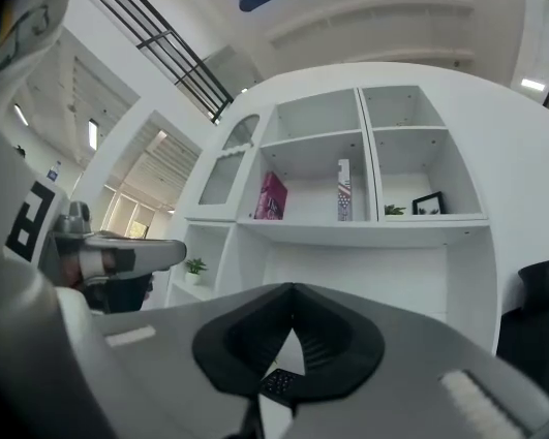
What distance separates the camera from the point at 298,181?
2.451ft

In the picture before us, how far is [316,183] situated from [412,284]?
55.9 centimetres

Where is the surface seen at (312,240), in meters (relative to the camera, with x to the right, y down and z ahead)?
(0.129, 0.072, 0.522)

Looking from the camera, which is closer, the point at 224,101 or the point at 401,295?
the point at 401,295

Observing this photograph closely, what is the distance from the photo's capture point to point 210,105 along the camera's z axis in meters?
2.096

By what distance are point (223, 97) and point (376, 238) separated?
10.341ft

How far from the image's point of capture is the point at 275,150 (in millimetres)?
589

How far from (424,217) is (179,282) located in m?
0.812

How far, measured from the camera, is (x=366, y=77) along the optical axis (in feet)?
2.874

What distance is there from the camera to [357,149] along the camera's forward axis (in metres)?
0.475

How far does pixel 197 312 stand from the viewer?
0.066m

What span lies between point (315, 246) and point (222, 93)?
2914 millimetres

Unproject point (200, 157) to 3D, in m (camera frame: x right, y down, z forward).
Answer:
(-0.936, -0.751, 1.791)

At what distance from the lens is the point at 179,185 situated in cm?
340.3

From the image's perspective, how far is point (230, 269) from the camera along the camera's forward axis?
1.544ft

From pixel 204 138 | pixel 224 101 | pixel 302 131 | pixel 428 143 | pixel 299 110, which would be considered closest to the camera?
pixel 428 143

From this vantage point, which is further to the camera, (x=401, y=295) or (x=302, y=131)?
(x=302, y=131)

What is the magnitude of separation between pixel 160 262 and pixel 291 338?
22.05 inches

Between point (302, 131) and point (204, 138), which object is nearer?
point (302, 131)

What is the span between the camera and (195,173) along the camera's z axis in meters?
1.646

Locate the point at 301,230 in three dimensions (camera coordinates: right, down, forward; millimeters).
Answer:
(75, 32, 435)

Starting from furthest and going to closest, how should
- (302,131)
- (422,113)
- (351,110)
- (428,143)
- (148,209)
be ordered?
(148,209) → (302,131) → (351,110) → (422,113) → (428,143)

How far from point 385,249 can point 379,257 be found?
0.035m
